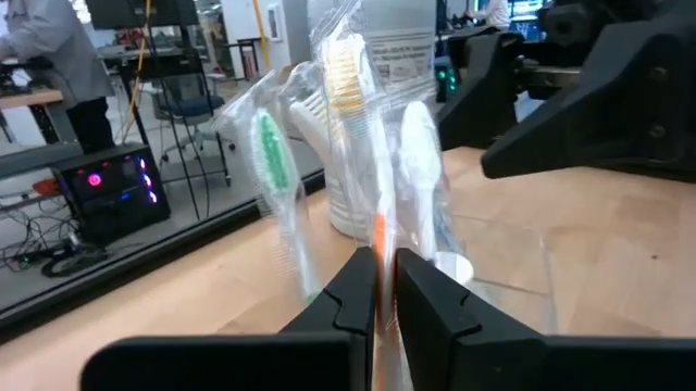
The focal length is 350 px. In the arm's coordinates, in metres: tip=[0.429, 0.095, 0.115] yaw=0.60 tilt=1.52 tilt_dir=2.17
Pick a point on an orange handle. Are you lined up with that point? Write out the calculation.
Orange handle: at (380, 241)
Going straight down, the gripper lands at: (383, 260)
Gap right in the image ≈ -0.001 m
Gap up in the image ≈ 0.000 m
Image right, in the arm's axes = (cos(yaw), sin(yaw)) = (cos(0.60), sin(0.60)) = (0.825, 0.565)
Image up, in the arm's axes = (-sin(yaw), cos(yaw)) = (-0.565, 0.825)
Move = gap right × image right + gap up × image up = -0.001 × (0.825, 0.565) + 0.000 × (-0.565, 0.825) = (-0.001, -0.001) m
New position = tip + move = (0.429, 0.095) + (-0.001, -0.001) = (0.428, 0.094) m
Distance to move = √((-0.001)² + (-0.001)²) = 0.001 m
Lined up (within 0.02 m)? 0.001 < 0.02, so yes
